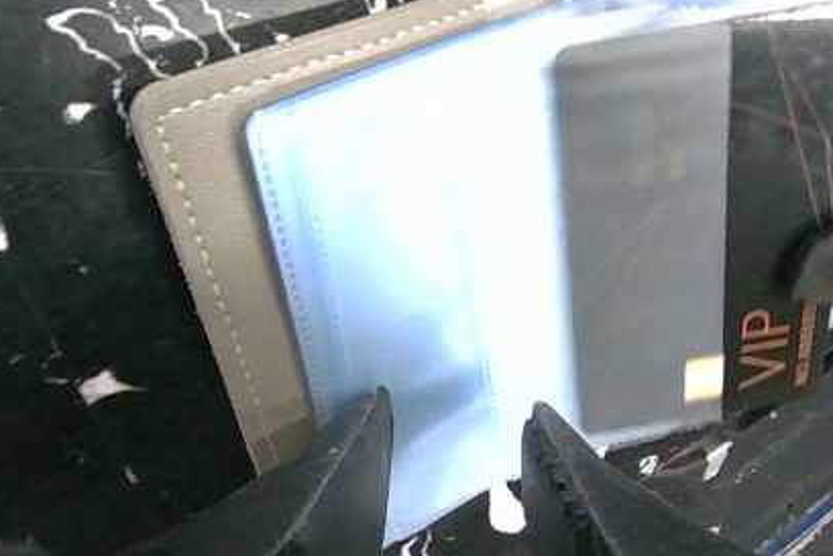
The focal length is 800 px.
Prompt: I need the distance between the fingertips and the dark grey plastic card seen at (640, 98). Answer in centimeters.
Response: 6.6 cm.

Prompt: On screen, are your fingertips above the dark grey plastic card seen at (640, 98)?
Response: No.

